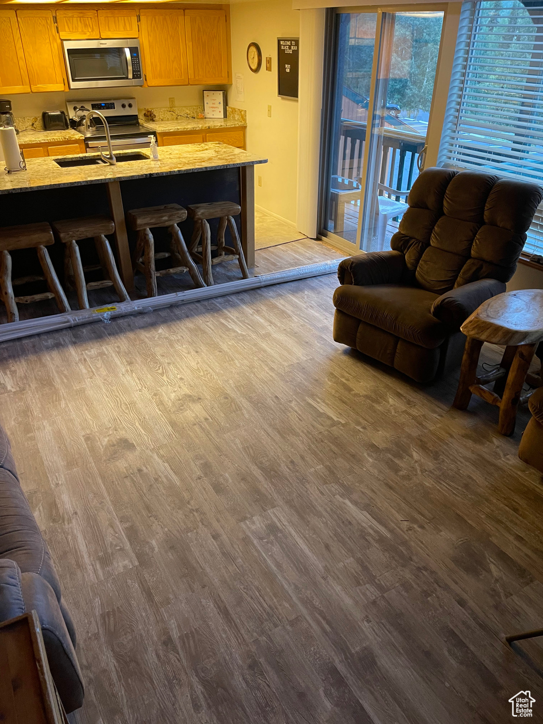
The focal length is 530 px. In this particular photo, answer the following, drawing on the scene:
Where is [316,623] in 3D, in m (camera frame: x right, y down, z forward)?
(0.16, 0.92, 1.87)

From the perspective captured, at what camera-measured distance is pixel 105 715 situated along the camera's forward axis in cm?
161

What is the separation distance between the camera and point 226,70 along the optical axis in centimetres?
640

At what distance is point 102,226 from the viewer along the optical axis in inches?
154

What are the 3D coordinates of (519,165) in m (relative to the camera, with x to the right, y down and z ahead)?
(1.62, -1.28, 3.46)

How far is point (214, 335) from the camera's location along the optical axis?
3768mm

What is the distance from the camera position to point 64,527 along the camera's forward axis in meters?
2.25

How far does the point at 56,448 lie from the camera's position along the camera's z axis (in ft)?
8.87

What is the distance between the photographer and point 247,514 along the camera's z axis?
91.2 inches

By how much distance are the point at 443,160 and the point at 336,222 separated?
62.3 inches

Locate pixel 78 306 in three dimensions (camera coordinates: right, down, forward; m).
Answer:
(-1.49, -0.43, 4.11)

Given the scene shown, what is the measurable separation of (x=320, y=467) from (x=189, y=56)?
218 inches

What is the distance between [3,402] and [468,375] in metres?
2.61

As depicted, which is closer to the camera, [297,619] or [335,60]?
[297,619]

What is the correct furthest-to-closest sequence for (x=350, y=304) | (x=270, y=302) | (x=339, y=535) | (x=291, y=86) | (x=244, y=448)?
(x=291, y=86) → (x=270, y=302) → (x=350, y=304) → (x=244, y=448) → (x=339, y=535)

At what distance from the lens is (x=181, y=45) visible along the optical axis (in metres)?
6.07

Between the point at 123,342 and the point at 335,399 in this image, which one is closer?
the point at 335,399

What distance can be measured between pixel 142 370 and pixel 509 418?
2141 mm

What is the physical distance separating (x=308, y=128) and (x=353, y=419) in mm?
3306

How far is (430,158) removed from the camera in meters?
3.96

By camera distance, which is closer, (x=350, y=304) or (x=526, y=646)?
(x=526, y=646)

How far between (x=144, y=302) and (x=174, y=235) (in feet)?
1.92

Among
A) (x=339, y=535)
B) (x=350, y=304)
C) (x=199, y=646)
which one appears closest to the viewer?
(x=199, y=646)
